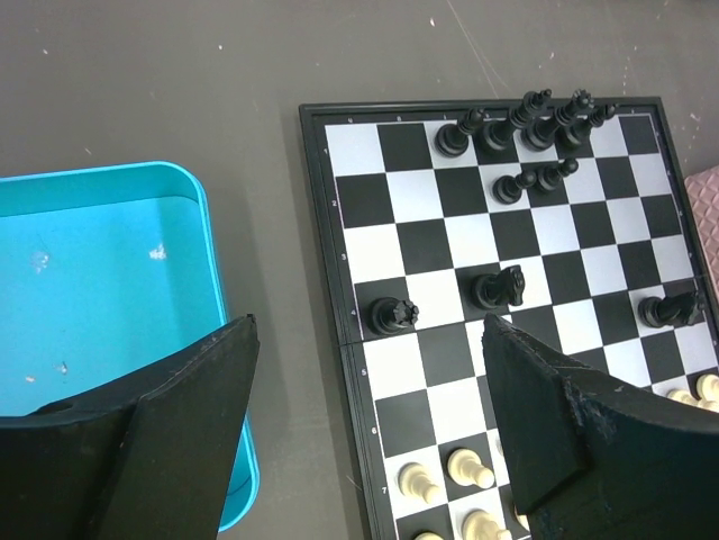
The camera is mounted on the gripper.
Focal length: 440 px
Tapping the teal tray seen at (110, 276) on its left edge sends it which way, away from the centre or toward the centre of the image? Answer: toward the centre
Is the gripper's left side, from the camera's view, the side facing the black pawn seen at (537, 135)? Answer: no
